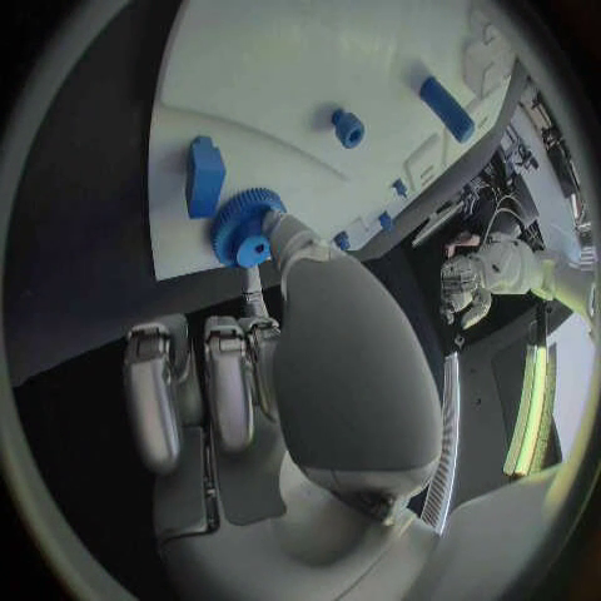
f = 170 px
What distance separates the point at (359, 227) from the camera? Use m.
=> 0.260m
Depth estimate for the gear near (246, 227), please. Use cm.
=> 10.6cm
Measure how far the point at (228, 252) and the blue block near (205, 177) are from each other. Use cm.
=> 7.3cm
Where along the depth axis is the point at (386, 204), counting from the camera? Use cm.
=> 22.9cm
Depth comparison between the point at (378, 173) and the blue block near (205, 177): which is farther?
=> the point at (378, 173)
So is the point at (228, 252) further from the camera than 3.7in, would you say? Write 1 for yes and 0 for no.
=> 1
